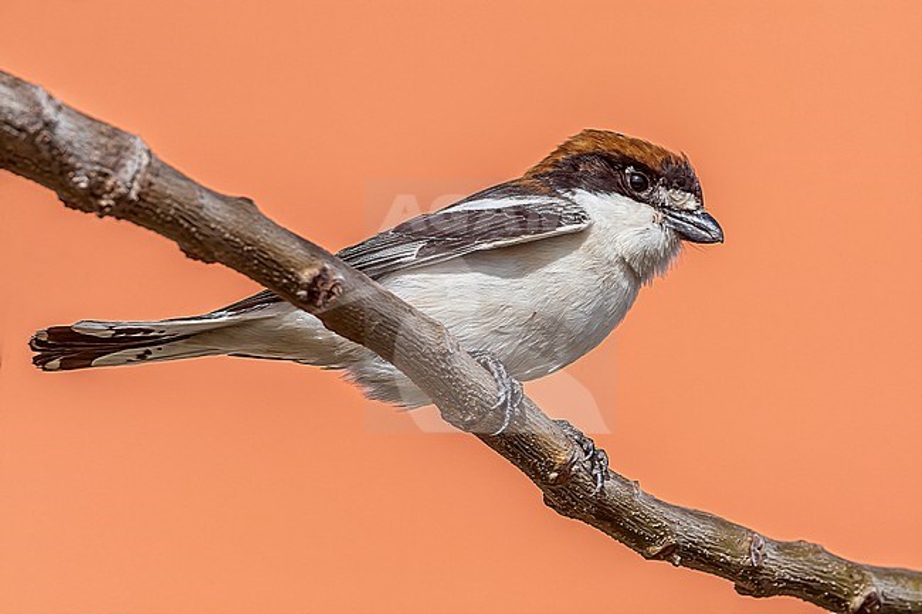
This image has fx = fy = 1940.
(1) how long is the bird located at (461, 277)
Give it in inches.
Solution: 6.6
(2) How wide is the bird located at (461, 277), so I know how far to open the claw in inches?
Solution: 2.0
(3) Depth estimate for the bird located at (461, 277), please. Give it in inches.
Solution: 18.6
